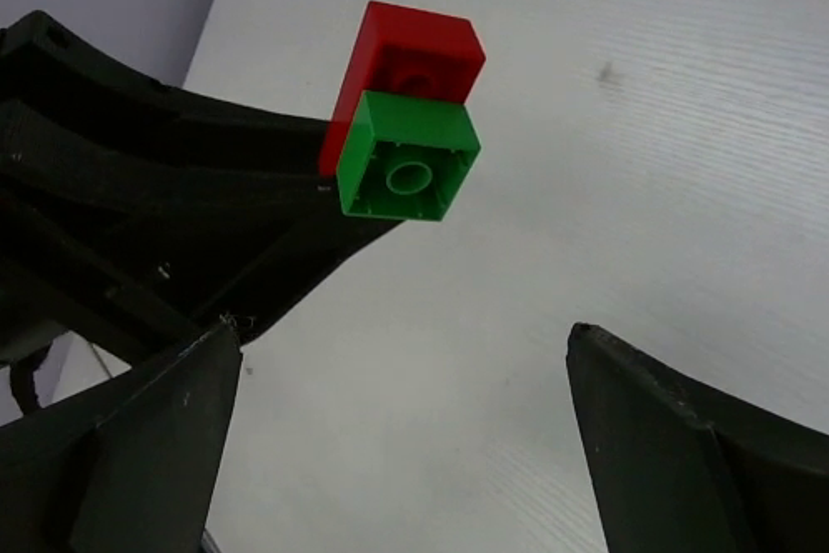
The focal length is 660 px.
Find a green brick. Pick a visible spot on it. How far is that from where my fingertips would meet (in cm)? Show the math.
Where the fingertips would meet: pixel (400, 337), depth ≈ 14.9 cm
Green brick: pixel (412, 149), depth ≈ 18.2 cm
Forward = object depth - fingertip depth = 18.2 - 14.9 = 3.3 cm
Right of the fingertips ≈ 0.3 cm
Down from the fingertips ≈ -4.8 cm
Total distance = √(forward² + right² + down²) = √(3.3² + 0.3² + (-4.8)²) = 5.8 cm
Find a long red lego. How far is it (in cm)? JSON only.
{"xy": [412, 52], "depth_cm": 17.4}
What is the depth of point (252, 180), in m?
0.19
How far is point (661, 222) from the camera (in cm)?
32.4
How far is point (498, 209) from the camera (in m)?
0.39
